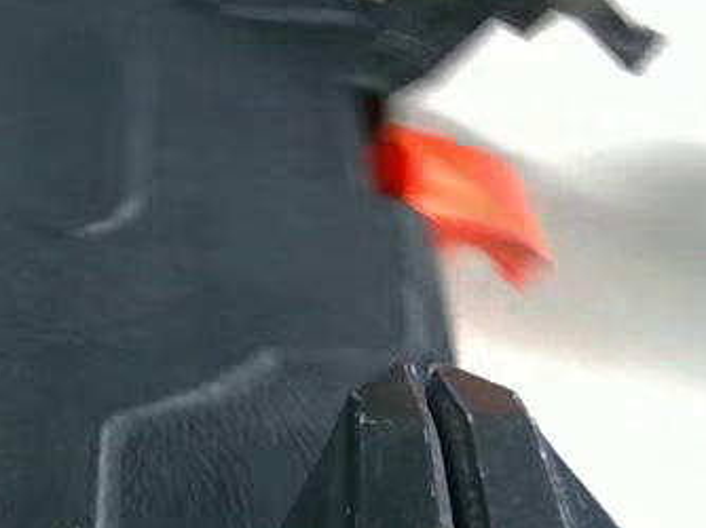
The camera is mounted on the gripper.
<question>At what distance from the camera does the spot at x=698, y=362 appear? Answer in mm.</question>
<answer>228</answer>
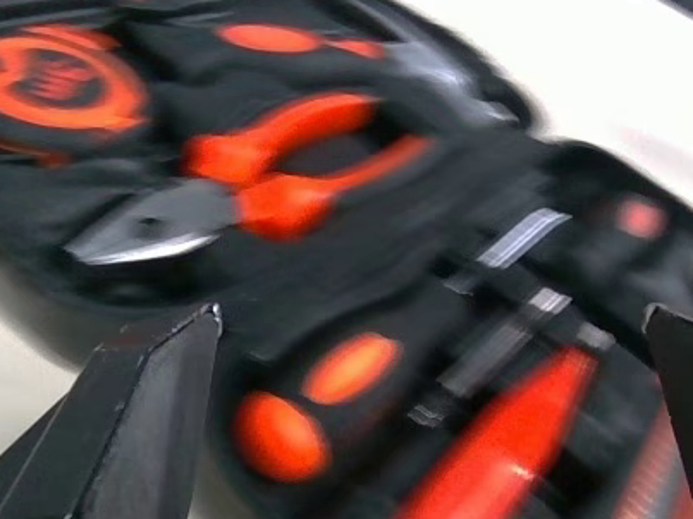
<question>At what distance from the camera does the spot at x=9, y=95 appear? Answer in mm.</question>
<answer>195</answer>
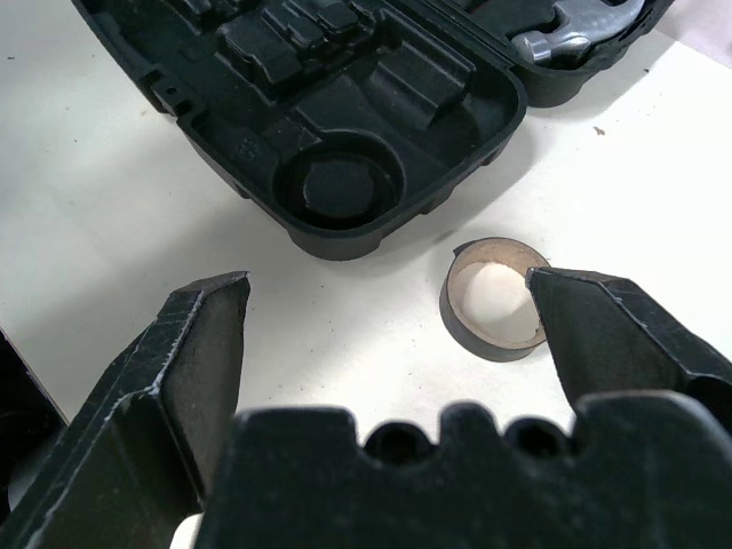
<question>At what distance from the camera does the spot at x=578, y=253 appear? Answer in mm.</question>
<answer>207</answer>
